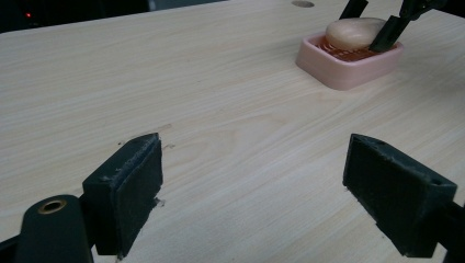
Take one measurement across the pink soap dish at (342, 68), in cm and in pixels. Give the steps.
Actual span ≈ 12.8 cm
Edges: (298, 57), (393, 68)
Apparent span = √((393 − 298)² + (68 − 57)²) = 96 px
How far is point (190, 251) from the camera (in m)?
0.154
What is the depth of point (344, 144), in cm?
22.7
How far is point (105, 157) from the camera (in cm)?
20.4
